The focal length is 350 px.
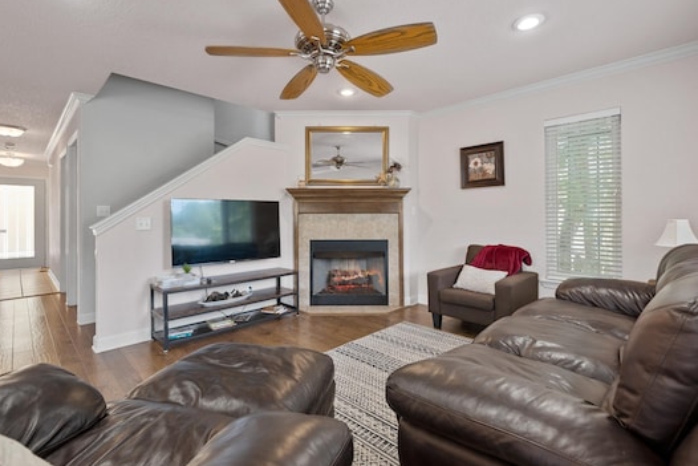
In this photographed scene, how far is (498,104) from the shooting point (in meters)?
3.79

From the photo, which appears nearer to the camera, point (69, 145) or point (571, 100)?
point (571, 100)

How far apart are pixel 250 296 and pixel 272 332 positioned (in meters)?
0.45

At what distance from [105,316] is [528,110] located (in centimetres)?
446

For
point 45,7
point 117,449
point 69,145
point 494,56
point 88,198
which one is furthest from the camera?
point 69,145

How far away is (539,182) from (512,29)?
1.67m

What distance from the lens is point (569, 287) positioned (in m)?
2.56

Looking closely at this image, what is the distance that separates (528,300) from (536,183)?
124 centimetres

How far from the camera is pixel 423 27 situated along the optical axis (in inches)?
70.1

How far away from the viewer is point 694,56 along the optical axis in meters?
2.67

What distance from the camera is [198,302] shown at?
11.4 ft

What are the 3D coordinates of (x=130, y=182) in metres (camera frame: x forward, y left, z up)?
(3.93, 2.47, 0.58)

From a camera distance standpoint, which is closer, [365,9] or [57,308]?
[365,9]

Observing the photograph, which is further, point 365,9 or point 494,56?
point 494,56

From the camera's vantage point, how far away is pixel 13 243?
7.54 metres

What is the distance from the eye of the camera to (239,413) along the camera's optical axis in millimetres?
1302

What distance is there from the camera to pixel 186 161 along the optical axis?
14.1ft

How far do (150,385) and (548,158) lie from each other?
12.2ft

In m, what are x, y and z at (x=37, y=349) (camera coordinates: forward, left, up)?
(3.04, 2.65, -0.98)

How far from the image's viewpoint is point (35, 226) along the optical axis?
307 inches

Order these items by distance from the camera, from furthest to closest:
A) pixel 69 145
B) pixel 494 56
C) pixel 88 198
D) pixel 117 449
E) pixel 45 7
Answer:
pixel 69 145 → pixel 88 198 → pixel 494 56 → pixel 45 7 → pixel 117 449

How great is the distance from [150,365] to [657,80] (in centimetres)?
467

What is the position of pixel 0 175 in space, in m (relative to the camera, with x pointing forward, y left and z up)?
(7.31, 7.35, 1.22)
